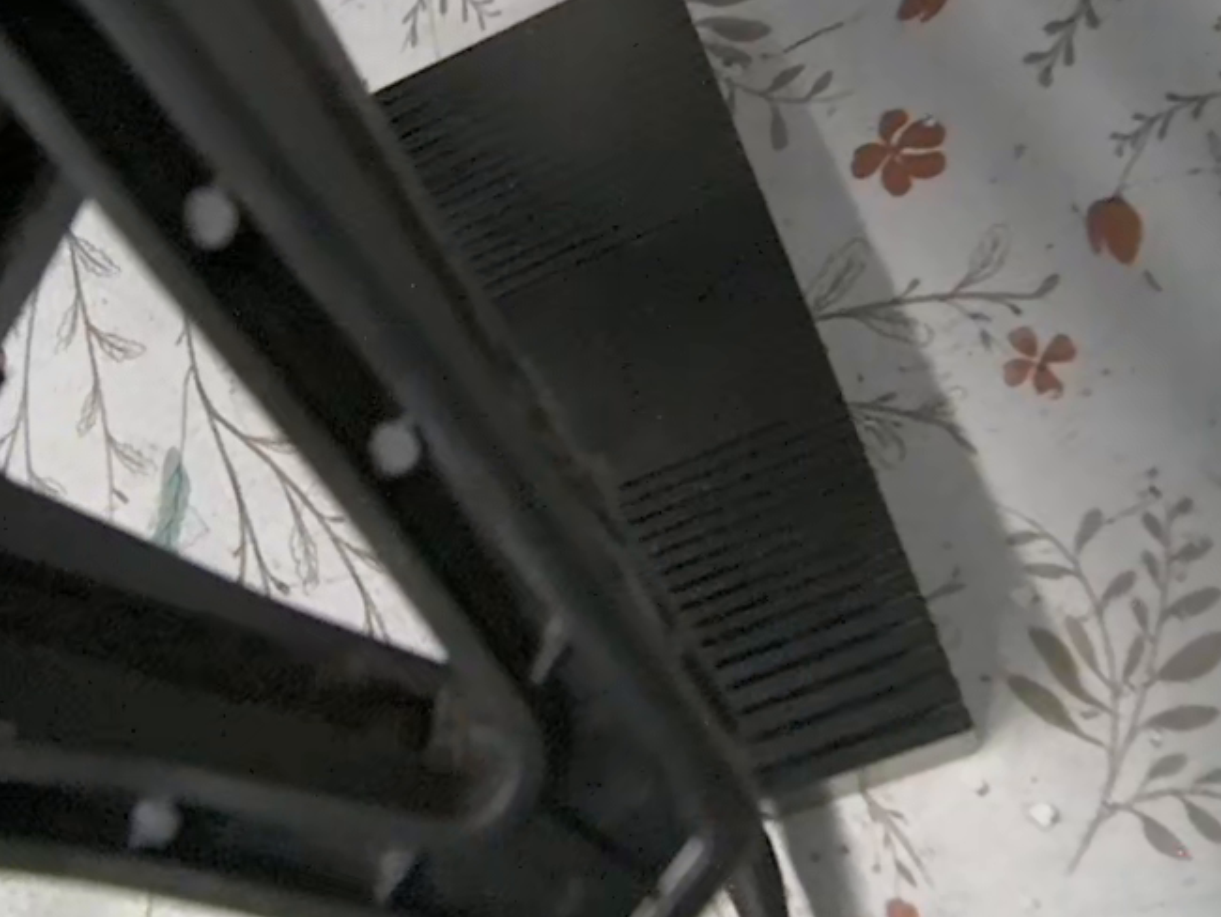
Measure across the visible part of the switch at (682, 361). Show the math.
True size: about 13.9 cm
Edge pixels: (517, 23), (880, 764)
Apparent size = sqrt((880 - 517)^2 + (764 - 23)^2) = 825 px
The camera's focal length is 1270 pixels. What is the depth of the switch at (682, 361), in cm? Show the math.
Distance = focal length * true size / apparent size = 1270 * 13.9 / 825 = 21.4 cm
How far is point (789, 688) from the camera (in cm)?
18.6
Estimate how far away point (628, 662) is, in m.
0.072
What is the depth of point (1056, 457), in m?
0.211
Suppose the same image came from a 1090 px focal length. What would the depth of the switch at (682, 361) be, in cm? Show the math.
Distance = focal length * true size / apparent size = 1090 * 13.9 / 825 = 18.4 cm
